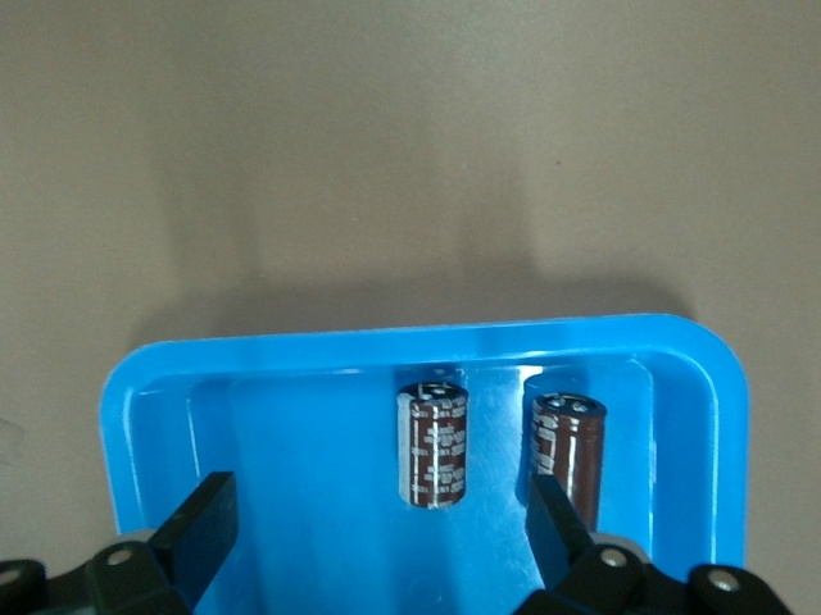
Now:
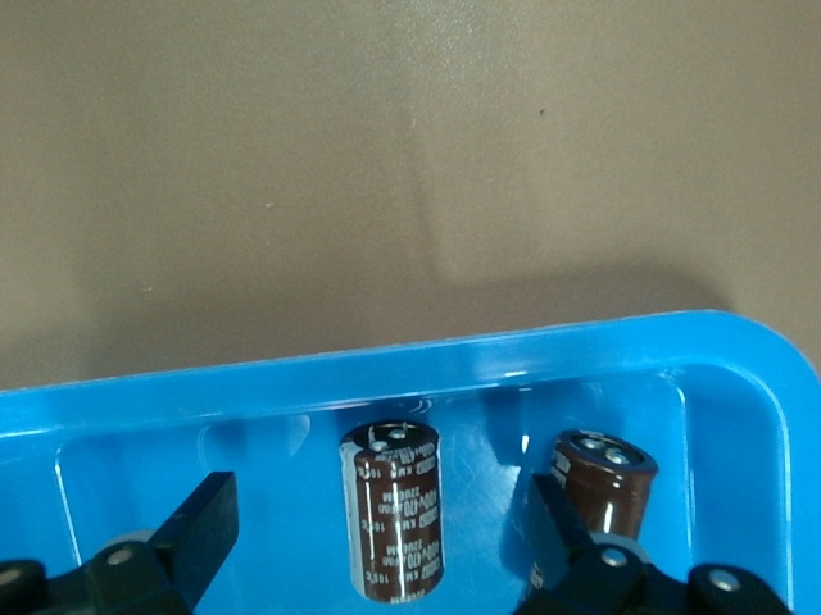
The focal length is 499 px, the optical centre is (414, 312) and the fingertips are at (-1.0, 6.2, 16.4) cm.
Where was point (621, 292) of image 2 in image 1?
[610, 297]
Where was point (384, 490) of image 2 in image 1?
[429, 426]
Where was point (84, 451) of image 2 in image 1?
[207, 390]
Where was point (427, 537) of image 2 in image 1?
[456, 463]
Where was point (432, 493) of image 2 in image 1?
[462, 433]
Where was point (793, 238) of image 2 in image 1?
[741, 265]
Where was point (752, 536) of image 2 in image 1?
[691, 477]
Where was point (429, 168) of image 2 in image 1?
[472, 199]
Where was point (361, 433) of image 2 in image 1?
[413, 388]
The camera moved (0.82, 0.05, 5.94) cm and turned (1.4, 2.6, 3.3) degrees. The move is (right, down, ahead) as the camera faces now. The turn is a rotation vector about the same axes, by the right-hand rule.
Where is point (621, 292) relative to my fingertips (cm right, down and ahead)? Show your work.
Same point in image 1: (610, 297)
Lens distortion: small
Without the rotation = (610, 297) rotated by (-1.4, -2.6, -3.3) degrees = (583, 299)
Parallax in x = 583 − 621 = -38 px
Pixels from centre = 583 − 414 = 169 px
Depth = (focal length × move right − pixels from centre × move ahead) / parallax = (499 × 0.82 − 169 × 5.94) / (-38) = (409.18 − 1003.86) / (-38) = -594.68 / (-38) = 15.6 cm
Right of the camera = (x − centre x) × depth / focal length = (621 − 414) × 15.6 / 499 = 6.5 cm
Down from the camera = (y − centre y) × depth / focal length = (292 − 312) × 15.6 / 499 = -0.6 cm
Offset = (right, down, depth) − fingertips = (6.5, -0.6, 15.6) − (-1.0, 6.2, 16.4) = (7.5, -6.8, -0.8) cm
Between the fingers? no
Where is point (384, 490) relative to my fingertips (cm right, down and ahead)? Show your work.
Same point in image 1: (429, 426)
Lens distortion: small
Without the rotation = (429, 426) rotated by (-1.4, -2.6, -3.3) degrees = (413, 438)
Parallax in y = 438 − 490 = -52 px
Pixels from centre = 438 − 312 = 126 px
Depth = (focal length × move down − pixels from centre × move ahead) / parallax = (499 × 0.05 − 126 × 5.94) / (-52) = (24.95 − 748.44) / (-52) = -723.49 / (-52) = 13.9 cm
Right of the camera = (x − centre x) × depth / focal length = (384 − 414) × 13.9 / 499 = -0.8 cm
Down from the camera = (y − centre y) × depth / focal length = (490 − 312) × 13.9 / 499 = 5.0 cm
Offset = (right, down, depth) − fingertips = (-0.8, 5.0, 13.9) − (-1.0, 6.2, 16.4) = (0.2, -1.2, -2.5) cm
Between the fingers? maybe
